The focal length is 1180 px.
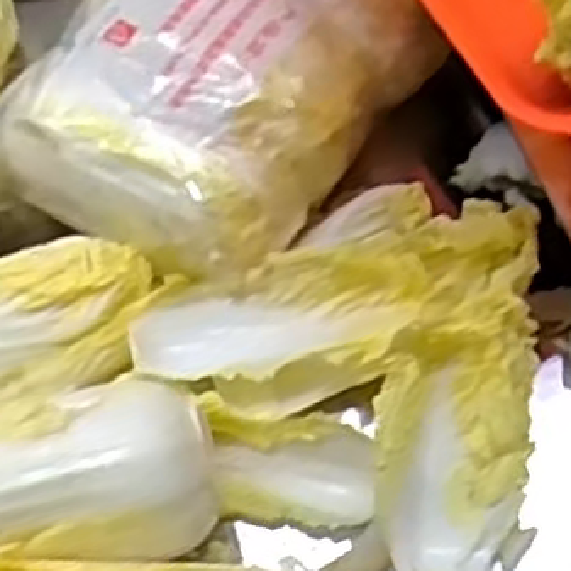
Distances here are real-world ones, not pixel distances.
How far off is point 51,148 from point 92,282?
0.059 meters

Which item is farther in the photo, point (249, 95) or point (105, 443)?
point (249, 95)

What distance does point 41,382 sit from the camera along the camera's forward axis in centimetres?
46.9

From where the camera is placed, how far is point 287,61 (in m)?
0.504

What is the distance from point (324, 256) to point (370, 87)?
0.080 meters

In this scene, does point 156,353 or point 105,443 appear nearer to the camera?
point 105,443

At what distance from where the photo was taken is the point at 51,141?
492 millimetres

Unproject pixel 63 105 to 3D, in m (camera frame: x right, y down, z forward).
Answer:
(-0.087, -0.070, 0.491)

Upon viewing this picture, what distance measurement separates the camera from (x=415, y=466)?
44.8 centimetres

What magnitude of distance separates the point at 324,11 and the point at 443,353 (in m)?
0.163

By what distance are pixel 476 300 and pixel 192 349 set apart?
11.5 centimetres

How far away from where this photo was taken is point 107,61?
19.59 inches

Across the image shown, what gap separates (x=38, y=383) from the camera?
0.469 metres

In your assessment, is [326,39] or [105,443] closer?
[105,443]

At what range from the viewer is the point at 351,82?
51.2 cm

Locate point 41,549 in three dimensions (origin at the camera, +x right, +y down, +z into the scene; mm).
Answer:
(-83, 90, 403)

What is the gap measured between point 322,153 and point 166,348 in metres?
0.106

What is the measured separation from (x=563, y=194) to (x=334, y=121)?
0.330 ft

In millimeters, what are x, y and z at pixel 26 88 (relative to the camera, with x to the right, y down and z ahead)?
(-103, -78, 500)

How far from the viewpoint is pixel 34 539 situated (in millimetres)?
403

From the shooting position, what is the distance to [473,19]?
432mm
